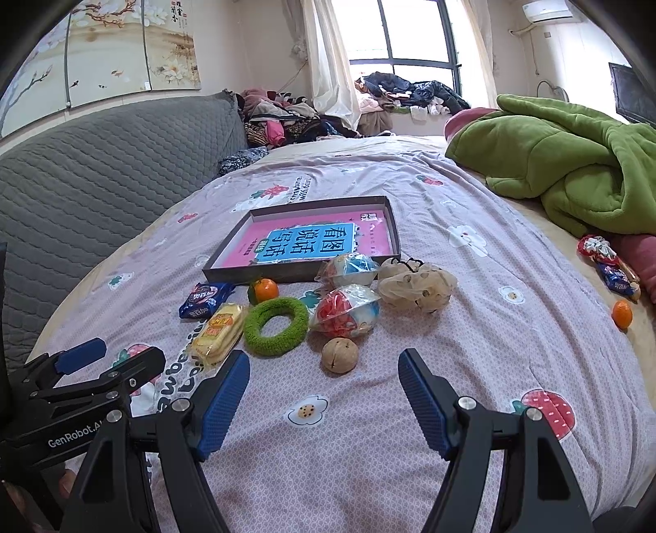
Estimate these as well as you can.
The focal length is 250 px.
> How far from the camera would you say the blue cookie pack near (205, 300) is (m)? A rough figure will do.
0.31 m.
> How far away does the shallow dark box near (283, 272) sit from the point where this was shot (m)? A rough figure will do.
0.34 m.
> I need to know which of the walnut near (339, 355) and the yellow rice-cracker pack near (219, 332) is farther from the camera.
The yellow rice-cracker pack.
